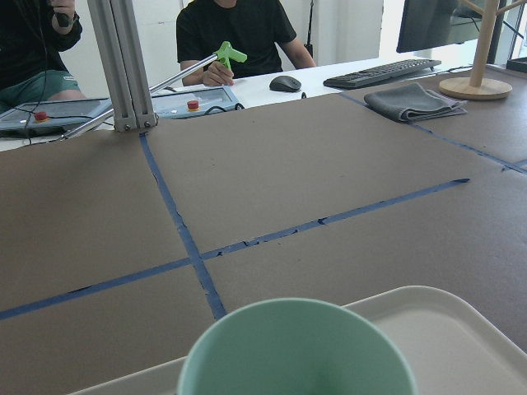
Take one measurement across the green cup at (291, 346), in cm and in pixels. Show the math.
Real size ≈ 8.4 cm
Endpoints: (193, 346), (394, 346)
Size in the image = 394 − 193 = 201 px
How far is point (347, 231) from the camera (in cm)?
36.7
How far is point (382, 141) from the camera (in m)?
0.56
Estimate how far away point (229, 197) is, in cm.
43.3
